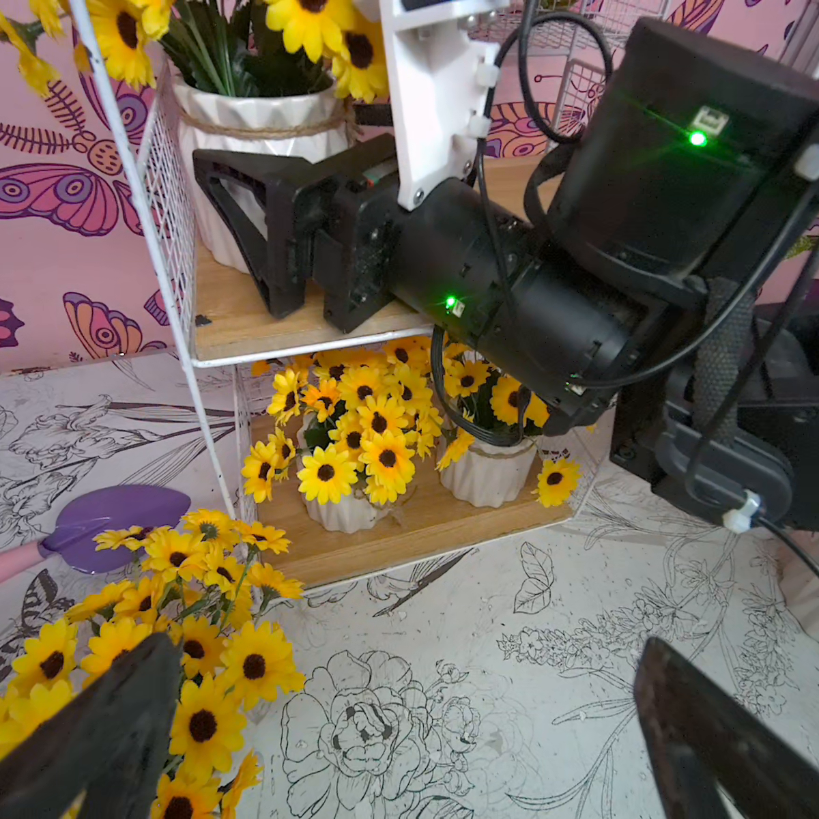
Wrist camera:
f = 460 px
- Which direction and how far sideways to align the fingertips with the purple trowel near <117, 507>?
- Left: 253 mm
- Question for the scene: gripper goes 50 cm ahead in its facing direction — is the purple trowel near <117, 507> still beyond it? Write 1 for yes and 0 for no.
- 0
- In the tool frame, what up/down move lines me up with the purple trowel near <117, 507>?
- Down: 171 mm
